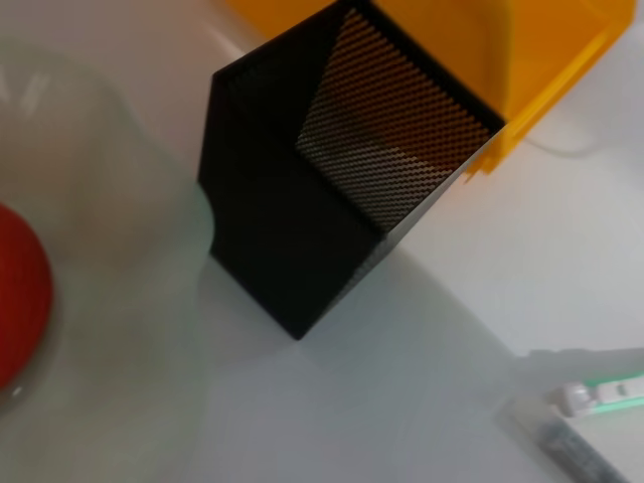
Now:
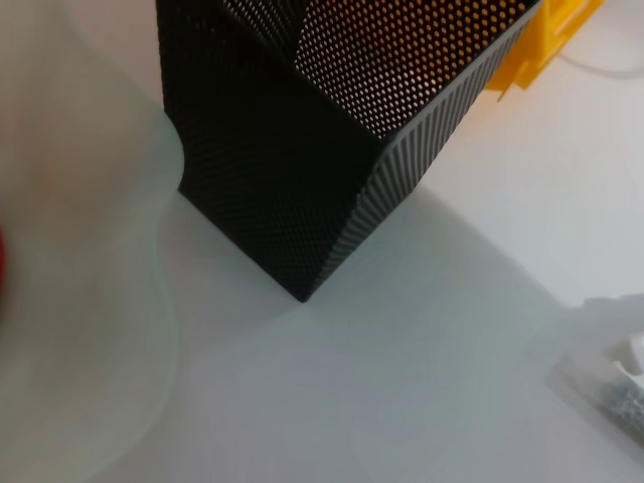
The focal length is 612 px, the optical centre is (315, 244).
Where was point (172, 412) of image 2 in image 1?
[185, 428]
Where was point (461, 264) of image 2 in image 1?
[430, 315]
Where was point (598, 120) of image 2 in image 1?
[552, 197]
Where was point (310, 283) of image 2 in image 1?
[306, 326]
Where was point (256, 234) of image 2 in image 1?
[264, 283]
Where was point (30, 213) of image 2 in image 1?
[76, 253]
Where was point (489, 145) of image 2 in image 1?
[460, 214]
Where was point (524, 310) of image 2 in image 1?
[480, 357]
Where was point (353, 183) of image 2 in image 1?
[352, 259]
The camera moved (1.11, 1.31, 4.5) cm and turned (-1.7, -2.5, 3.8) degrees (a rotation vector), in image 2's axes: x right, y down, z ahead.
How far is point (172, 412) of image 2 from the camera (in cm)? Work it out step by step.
Match in image 1: (185, 428)
Lens distortion: small
With the camera's turn undone = (185, 428) rotated by (1.7, 2.5, -3.8) degrees = (225, 414)
Shift in x = 225 - 172 = 53 px
Pixels from centre = 225 - 315 = -90 px
Depth = (focal length * move right - pixels from centre * move ahead) / shift = (612 * 1.11 - (-90) * 4.5) / 53 = (679.32 - (-405)) / 53 = 1084.32 / 53 = 20.5 cm
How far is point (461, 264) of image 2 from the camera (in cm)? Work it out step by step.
Match in image 1: (430, 315)
Lens distortion: small
With the camera's turn undone = (430, 315) rotated by (1.7, 2.5, -3.8) degrees = (461, 289)
Shift in y = 289 - 264 = 25 px
Pixels from centre = 289 - 244 = 45 px
Depth = (focal length * move down - pixels from centre * move ahead) / shift = (612 * 1.31 - 45 * 4.5) / 25 = (801.72 - 202.5) / 25 = 599.22 / 25 = 24.0 cm
